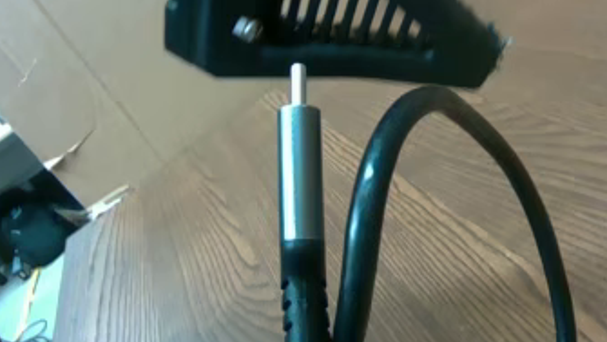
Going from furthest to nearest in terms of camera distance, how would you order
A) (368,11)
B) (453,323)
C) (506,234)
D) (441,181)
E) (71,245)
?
(71,245) → (441,181) → (506,234) → (453,323) → (368,11)

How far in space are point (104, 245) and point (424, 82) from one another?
797 mm

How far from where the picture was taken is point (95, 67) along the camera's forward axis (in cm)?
93.7

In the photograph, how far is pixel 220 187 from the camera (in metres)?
0.80

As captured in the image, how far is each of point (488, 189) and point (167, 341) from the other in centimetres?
33.3

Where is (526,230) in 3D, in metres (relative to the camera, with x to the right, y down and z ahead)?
(0.162, 0.043, 0.417)

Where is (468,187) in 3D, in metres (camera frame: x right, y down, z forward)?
(0.141, 0.014, 0.495)

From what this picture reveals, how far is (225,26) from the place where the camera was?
0.15 m

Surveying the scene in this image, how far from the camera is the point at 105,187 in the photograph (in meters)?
1.00

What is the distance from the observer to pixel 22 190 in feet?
11.98

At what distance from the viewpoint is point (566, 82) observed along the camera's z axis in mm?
539

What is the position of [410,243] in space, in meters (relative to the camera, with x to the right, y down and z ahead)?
(0.089, 0.060, 0.479)

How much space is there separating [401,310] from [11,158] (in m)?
3.63

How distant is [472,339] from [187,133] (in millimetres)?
735

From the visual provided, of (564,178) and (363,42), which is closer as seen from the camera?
(363,42)

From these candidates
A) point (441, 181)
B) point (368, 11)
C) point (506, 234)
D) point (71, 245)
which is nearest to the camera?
point (368, 11)

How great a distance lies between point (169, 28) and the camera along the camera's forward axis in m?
0.16

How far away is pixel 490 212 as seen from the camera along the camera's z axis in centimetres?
45.5

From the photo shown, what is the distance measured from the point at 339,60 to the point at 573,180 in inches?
13.39

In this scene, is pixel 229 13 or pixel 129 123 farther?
pixel 129 123

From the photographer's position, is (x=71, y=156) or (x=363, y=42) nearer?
(x=363, y=42)

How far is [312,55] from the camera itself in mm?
153

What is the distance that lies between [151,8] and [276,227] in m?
0.48
